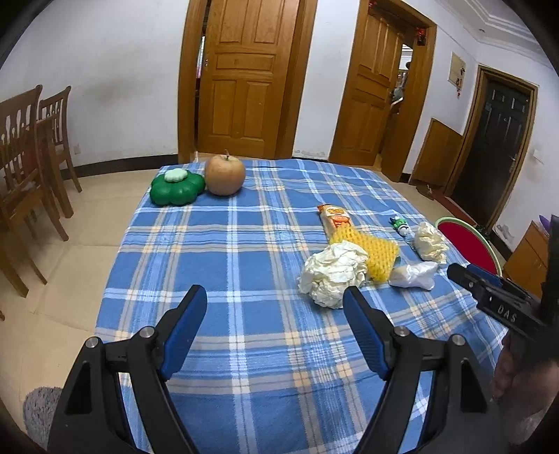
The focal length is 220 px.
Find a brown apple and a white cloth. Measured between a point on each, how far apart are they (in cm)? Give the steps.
Brown apple: pixel (224, 174), depth ≈ 30.2 cm
White cloth: pixel (328, 271), depth ≈ 17.5 cm
Gap in the image plane ≈ 16.9 cm
Depth gap = 30.2 - 17.5 = 12.7 cm
Total distance = sqrt(gap in the image plane^2 + depth gap^2) = sqrt(16.9^2 + 12.7^2) = 21.1 cm
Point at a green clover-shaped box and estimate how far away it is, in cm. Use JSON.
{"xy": [164, 192], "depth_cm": 28.3}
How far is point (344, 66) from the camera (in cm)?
131.3
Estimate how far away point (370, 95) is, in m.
1.774
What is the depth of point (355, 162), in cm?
228.6
